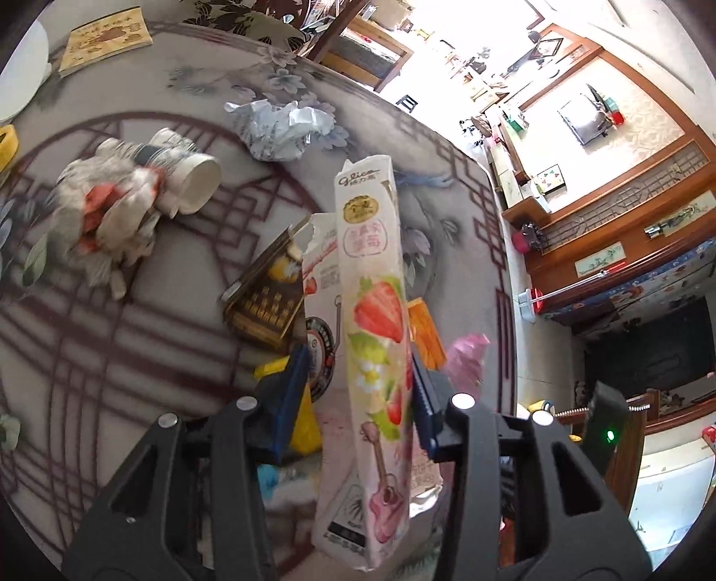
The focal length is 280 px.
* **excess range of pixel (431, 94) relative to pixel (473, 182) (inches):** 85.9
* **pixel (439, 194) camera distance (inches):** 14.1
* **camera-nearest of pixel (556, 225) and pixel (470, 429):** pixel (470, 429)
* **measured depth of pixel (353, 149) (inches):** 11.8
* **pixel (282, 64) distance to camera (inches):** 11.8
